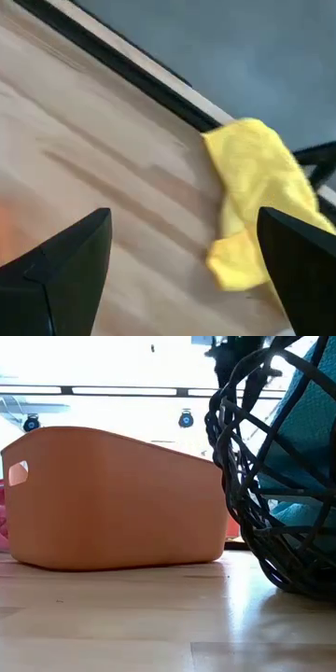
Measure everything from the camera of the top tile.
How far are the gripper fingertips from the loose yellow towel at (259, 190)? Roughly is fine.
Answer:
287 mm.
